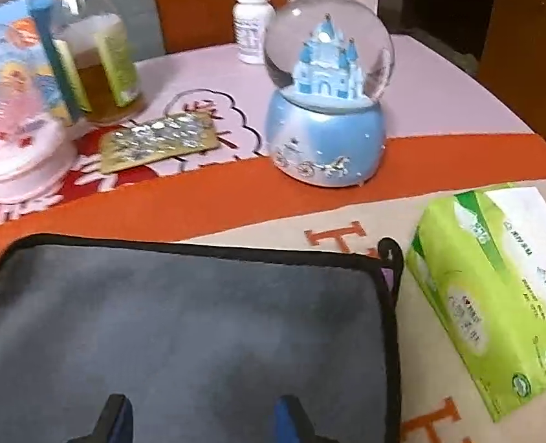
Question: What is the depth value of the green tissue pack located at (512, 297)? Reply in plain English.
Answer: The depth of the green tissue pack located at (512, 297) is 192 mm.

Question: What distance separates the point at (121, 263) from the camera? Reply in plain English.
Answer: Seen from the camera, the point at (121, 263) lies at a depth of 264 mm.

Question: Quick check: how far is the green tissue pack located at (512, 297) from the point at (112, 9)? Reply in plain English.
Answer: distance from the green tissue pack located at (512, 297) to the point at (112, 9) is roughly 409 mm

